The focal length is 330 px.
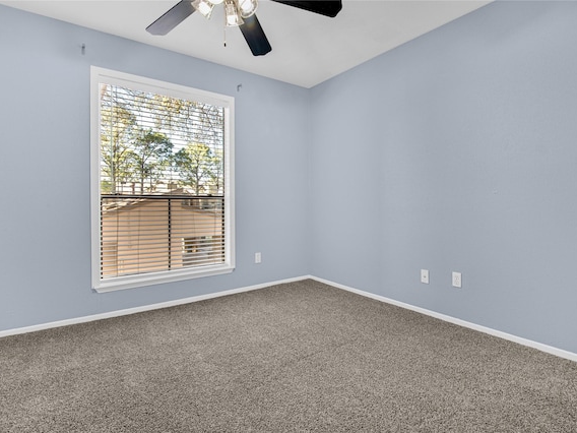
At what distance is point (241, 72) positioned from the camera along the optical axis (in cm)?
368

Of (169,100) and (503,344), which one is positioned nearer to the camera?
(503,344)

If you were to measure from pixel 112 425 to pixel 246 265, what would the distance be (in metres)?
2.32

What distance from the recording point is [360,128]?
351 cm

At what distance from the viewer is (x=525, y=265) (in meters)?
2.23

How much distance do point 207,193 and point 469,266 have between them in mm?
2605

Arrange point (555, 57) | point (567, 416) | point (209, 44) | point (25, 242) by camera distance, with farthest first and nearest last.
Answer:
point (209, 44), point (25, 242), point (555, 57), point (567, 416)

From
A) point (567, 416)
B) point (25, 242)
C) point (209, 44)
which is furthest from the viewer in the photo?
point (209, 44)

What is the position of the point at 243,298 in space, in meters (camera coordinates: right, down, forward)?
(-0.48, 0.87, 3.47)

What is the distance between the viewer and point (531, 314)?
2.20m

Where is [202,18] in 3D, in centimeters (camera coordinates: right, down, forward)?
(-69, -160, 266)

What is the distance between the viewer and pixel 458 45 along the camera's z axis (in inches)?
102

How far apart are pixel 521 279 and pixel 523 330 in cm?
36

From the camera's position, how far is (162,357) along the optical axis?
2154 mm

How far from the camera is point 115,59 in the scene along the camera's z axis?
116 inches

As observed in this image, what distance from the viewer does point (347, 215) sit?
12.2 ft

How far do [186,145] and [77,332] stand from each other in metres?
1.90

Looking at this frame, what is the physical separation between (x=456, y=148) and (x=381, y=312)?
1.56 m

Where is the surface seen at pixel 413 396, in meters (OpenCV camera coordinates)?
(0.64, 0.92, 1.65)

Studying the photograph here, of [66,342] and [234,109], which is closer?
[66,342]

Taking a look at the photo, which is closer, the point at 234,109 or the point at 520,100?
the point at 520,100

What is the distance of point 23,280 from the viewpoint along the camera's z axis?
2587mm

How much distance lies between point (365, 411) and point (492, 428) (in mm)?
548
